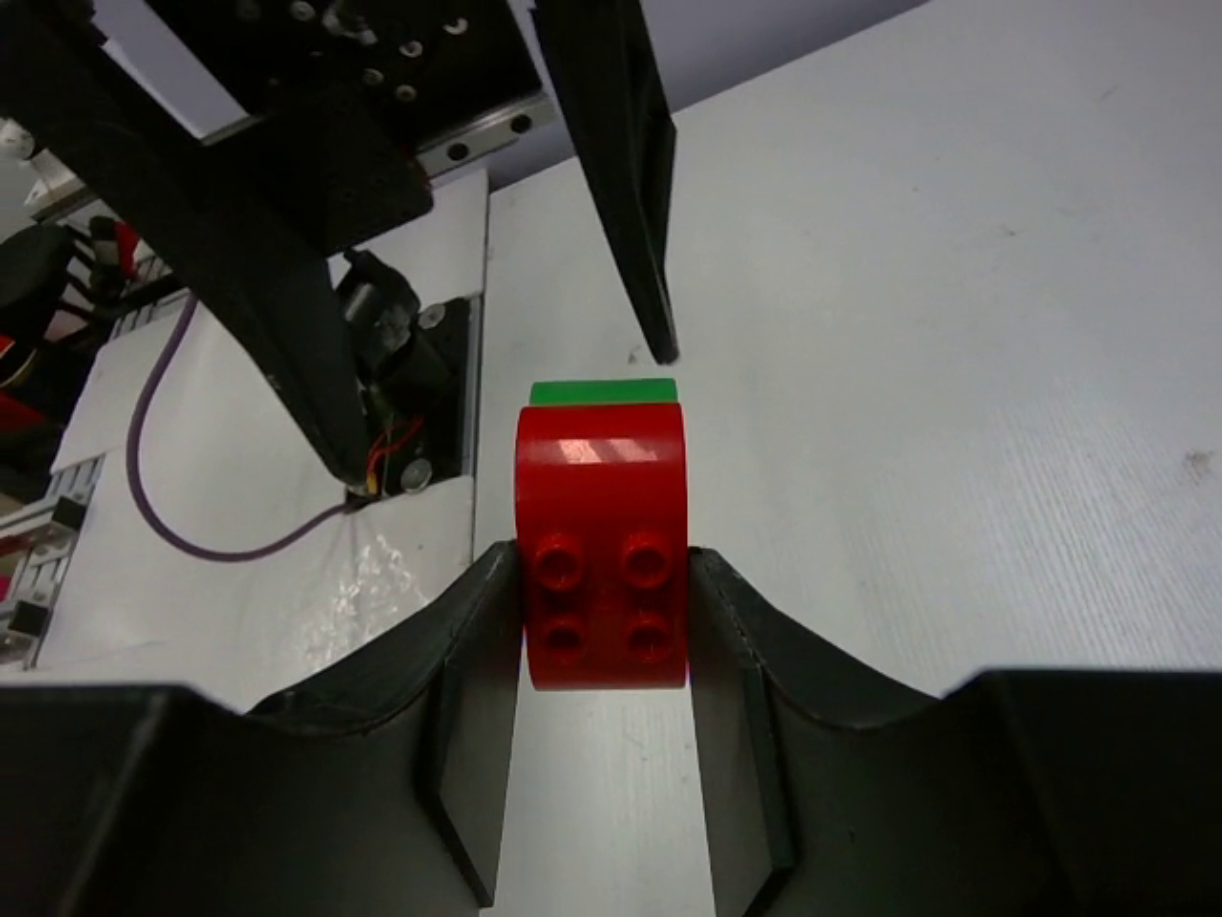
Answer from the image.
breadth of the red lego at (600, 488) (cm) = 3.1
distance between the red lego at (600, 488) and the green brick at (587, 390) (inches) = 1.1
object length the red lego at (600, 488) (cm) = 5.6
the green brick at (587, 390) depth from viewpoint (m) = 0.158
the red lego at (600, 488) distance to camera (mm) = 137
